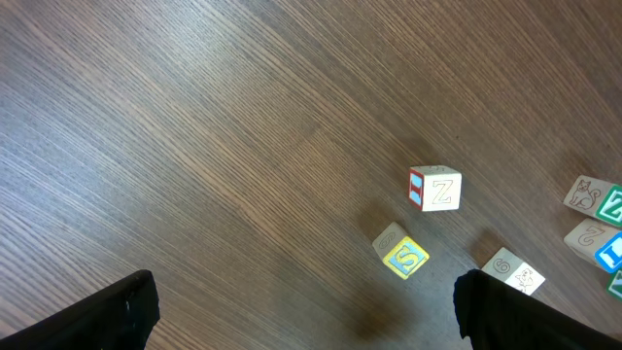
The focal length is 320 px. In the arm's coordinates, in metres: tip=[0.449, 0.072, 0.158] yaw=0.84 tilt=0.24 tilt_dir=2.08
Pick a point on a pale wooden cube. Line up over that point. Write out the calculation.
Pale wooden cube: at (506, 267)
Going straight down, the gripper lands at: (295, 170)
Error right in the picture ≈ 0.187 m
Error up in the picture ≈ -0.084 m
Picture right, in the arm's axes = (cos(yaw), sin(yaw)) = (cos(0.84), sin(0.84)) = (0.667, 0.745)
Picture up, in the arm's axes = (-sin(yaw), cos(yaw)) = (-0.745, 0.667)
Move = error right * picture right + error up * picture up = 0.187 * (0.667, 0.745) + (-0.084) * (-0.745, 0.667) = (0.187, 0.083) m
Goal = tip + move = (0.449, 0.072) + (0.187, 0.083) = (0.636, 0.155) m
Distance to move = sqrt(0.187^2 + 0.083^2) = 0.205 m
Lined up to begin with (within 0.02 m)? 0.205 >= 0.02, so no
